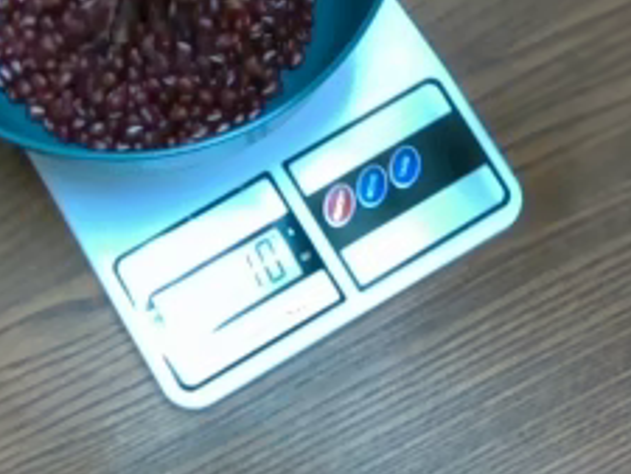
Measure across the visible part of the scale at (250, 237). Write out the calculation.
Actual size: about 15.2 cm
Edge pixels: (105, 290), (456, 86)
Apparent size = sqrt((456 - 105)^2 + (290 - 86)^2) = 406 px
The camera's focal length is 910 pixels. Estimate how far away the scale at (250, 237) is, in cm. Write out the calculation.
Depth = focal length * actual size / apparent size = 910 * 15.2 / 406 = 34.1 cm
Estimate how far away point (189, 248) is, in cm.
33.6
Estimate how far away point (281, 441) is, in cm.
33.6
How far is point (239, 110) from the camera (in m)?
0.32
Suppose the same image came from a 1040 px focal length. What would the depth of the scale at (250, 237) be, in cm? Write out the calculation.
Depth = focal length * actual size / apparent size = 1040 * 15.2 / 406 = 38.9 cm
